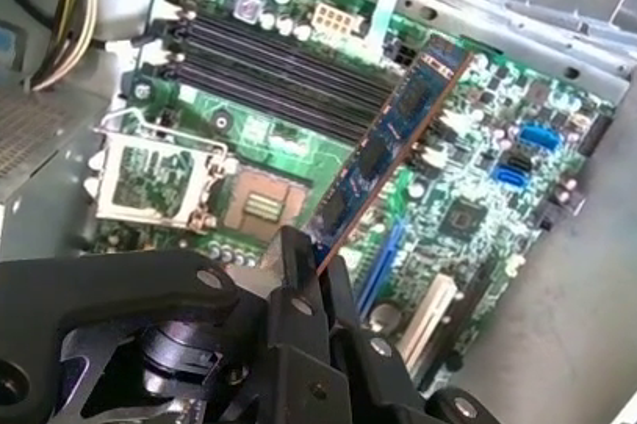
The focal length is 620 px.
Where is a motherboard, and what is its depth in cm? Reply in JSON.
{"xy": [260, 91], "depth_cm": 31.6}
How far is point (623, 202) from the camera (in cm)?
30.5
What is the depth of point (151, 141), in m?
0.311
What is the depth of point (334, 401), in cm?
9.2
